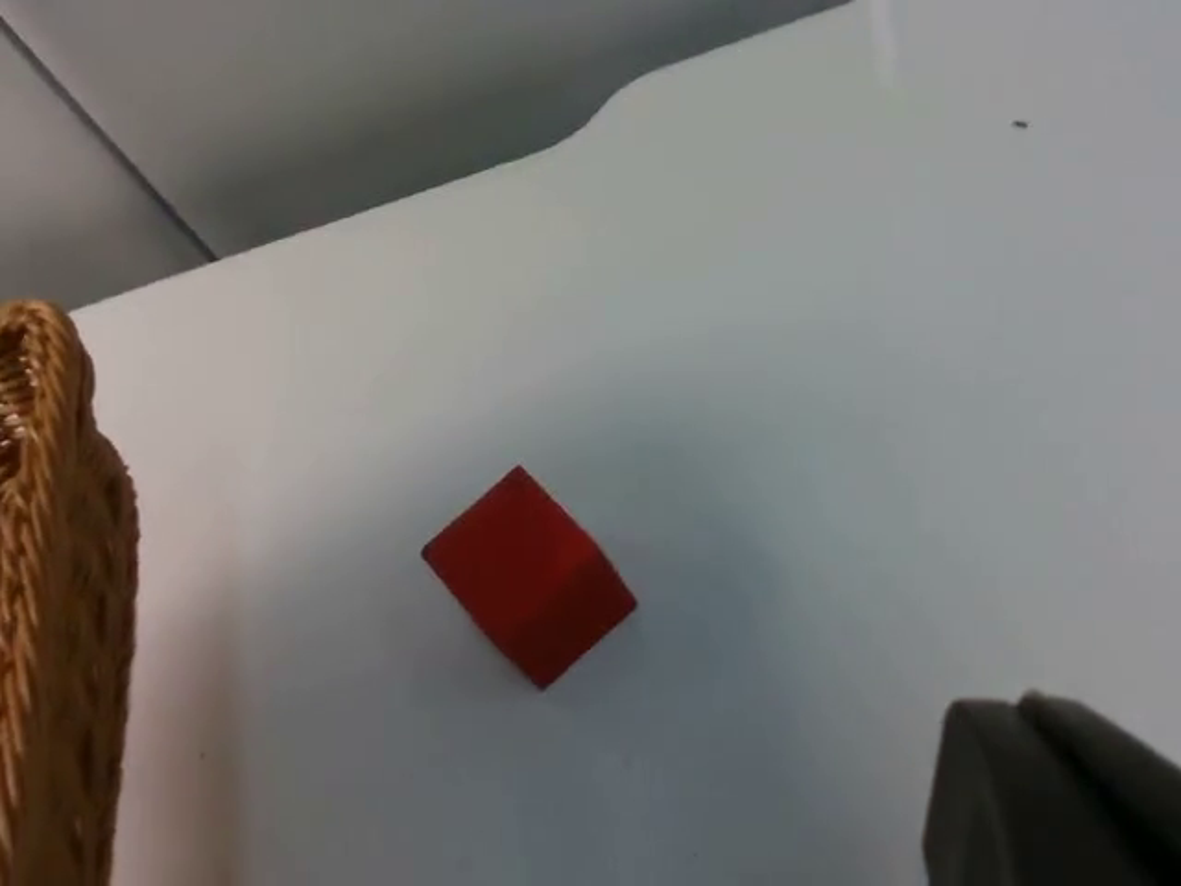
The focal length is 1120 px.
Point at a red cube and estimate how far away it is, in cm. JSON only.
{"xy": [523, 567], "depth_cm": 38.7}
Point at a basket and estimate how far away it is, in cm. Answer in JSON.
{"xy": [43, 351], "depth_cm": 37.0}
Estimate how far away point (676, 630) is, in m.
0.410
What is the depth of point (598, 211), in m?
0.541
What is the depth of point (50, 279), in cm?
69.1
